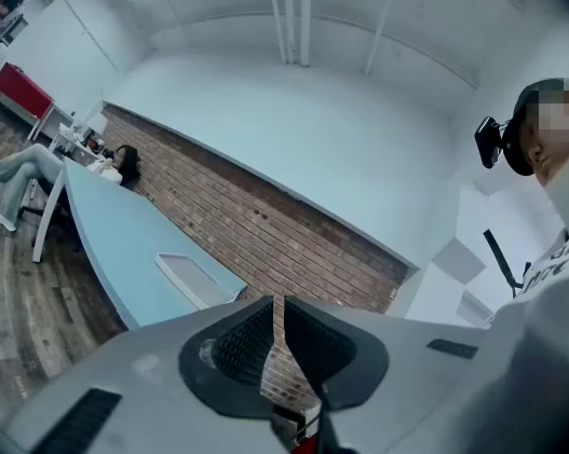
Question: Give the 3D distance separating the point at (267, 228) and the point at (198, 122). Answer in metres. Format: JSON
Answer: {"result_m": 1.158}

Question: Guess how far the point at (267, 228) is from the lens. Answer in metres. Format: JSON
Answer: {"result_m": 1.117}

Question: Distance from the point at (337, 118) to the point at (213, 101) (metres)? Format: JSON
Answer: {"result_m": 1.167}

Question: Where along the depth axis is the point at (337, 118), counting from the camera (metres)? Format: JSON
Answer: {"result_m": 1.120}

